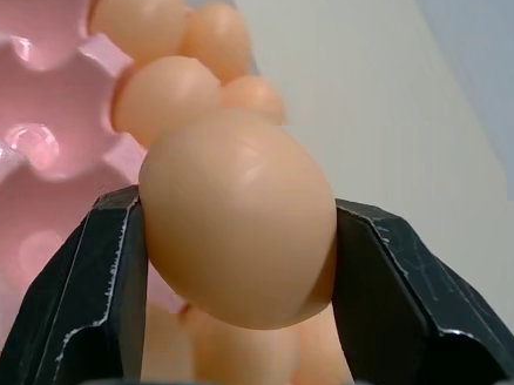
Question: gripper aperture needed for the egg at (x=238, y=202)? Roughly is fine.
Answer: 0.04 meters

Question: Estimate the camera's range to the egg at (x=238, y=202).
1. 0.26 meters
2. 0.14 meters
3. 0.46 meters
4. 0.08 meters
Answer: 4. 0.08 meters

